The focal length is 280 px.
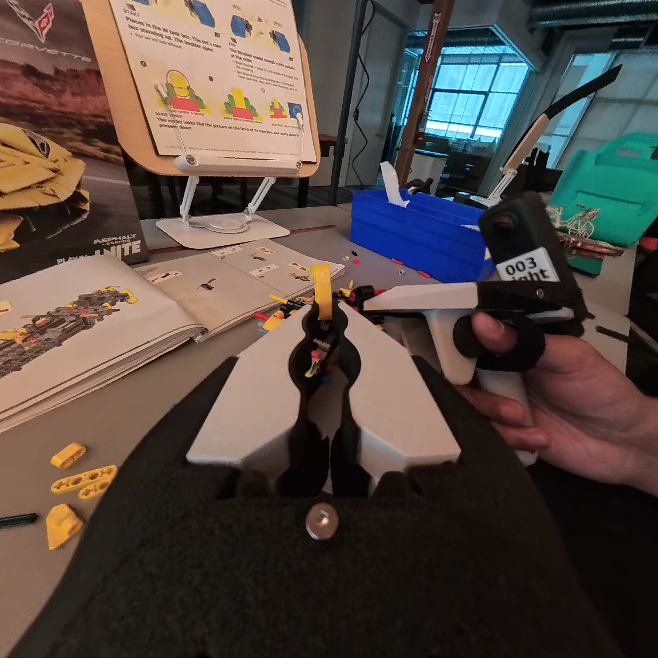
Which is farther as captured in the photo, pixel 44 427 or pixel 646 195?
pixel 646 195

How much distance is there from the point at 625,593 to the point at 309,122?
67.5 centimetres

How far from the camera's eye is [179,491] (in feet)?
0.189

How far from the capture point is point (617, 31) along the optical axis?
447.9 centimetres

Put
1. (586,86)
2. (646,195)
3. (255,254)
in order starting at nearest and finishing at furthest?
(255,254) → (646,195) → (586,86)

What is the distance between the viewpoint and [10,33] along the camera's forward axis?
0.243m

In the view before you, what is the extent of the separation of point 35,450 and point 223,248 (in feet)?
1.223

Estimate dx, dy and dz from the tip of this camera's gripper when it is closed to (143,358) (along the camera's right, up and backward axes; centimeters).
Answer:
(-16.6, -4.1, -9.4)

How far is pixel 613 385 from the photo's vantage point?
0.158 meters

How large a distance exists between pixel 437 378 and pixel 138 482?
8.2 centimetres

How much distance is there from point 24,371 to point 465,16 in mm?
6475

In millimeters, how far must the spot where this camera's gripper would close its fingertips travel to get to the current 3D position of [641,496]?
258

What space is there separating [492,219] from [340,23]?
547.3 centimetres

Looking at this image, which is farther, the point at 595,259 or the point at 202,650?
the point at 595,259

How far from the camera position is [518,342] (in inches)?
6.06

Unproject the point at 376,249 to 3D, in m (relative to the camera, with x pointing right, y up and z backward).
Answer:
(0.099, 0.166, -0.576)

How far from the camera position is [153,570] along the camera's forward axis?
0.143ft

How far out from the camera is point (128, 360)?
0.785 feet

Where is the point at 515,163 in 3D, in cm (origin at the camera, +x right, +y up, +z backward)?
(91.2, 80.5, -134.7)

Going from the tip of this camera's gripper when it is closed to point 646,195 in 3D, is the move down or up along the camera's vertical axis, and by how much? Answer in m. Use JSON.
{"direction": "up", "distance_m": 0.427}

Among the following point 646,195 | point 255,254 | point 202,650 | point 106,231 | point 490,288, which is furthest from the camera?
point 646,195

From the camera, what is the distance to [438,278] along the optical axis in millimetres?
506

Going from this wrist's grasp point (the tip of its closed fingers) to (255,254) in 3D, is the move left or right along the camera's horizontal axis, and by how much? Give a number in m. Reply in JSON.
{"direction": "left", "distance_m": 0.128}

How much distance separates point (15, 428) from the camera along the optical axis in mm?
191

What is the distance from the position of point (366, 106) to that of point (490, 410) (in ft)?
19.782

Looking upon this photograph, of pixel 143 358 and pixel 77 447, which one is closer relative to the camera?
pixel 77 447

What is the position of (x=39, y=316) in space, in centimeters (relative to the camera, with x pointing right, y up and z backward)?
(-28.3, 1.3, -27.0)
